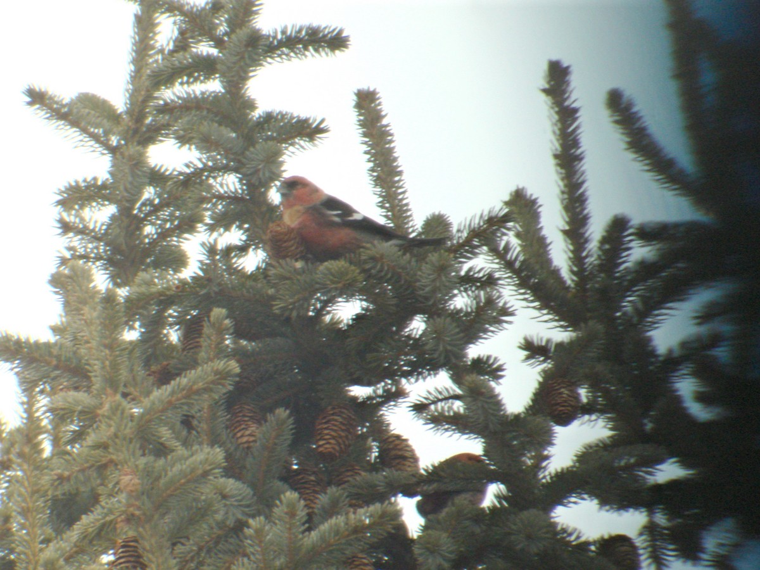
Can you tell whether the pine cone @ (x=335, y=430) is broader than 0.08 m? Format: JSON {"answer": false}
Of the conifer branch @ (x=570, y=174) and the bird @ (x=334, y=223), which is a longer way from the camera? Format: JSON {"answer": "bird"}
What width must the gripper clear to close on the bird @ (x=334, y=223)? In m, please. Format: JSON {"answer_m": 0.063}
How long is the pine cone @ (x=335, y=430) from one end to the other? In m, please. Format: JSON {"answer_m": 0.050}
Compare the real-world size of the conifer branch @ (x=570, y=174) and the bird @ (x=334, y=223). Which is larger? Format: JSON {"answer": "conifer branch"}
